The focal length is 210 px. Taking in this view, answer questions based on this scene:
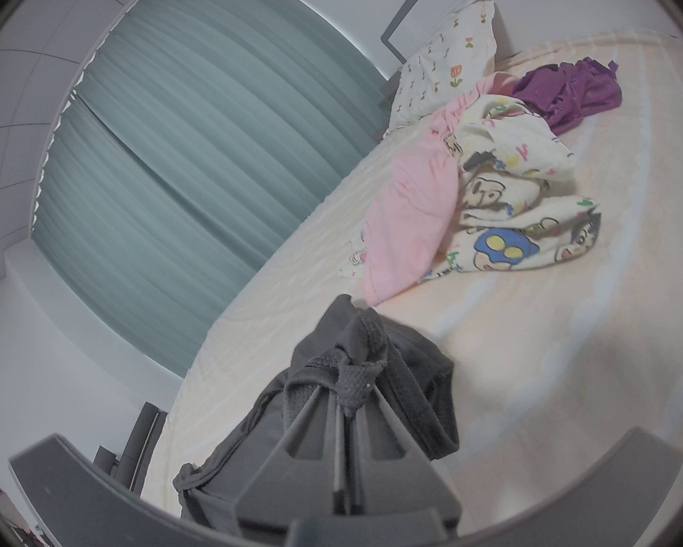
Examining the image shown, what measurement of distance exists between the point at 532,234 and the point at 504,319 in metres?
0.06

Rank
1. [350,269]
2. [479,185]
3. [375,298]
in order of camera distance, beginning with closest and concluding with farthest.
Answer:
[479,185] → [375,298] → [350,269]

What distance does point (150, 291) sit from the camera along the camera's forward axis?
1413 millimetres

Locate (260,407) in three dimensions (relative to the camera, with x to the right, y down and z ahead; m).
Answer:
(-0.105, 0.174, 0.235)

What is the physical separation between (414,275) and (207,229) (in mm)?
1571

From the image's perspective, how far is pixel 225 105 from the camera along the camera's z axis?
1.01 m

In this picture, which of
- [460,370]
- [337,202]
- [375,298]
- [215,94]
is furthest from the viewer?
[215,94]

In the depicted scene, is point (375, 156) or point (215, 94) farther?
point (215, 94)

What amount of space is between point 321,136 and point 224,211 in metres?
0.84

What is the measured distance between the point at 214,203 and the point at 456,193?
5.053ft

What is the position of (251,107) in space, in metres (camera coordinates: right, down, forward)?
(-0.580, -1.063, 1.057)

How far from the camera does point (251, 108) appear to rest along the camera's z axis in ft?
3.47

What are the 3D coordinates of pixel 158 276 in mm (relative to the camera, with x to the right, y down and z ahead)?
(-1507, 30, 1385)

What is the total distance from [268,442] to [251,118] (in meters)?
1.57

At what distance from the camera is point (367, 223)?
303 mm

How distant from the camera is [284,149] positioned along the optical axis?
3.994ft

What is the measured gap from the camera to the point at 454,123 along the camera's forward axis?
20.7 cm

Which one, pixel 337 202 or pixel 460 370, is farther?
pixel 337 202

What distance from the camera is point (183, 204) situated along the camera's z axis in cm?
122.2

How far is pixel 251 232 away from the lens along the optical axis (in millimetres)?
1407

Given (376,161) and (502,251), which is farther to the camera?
(376,161)

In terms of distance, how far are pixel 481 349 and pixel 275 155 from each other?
1.47 metres

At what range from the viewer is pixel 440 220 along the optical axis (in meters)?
0.16
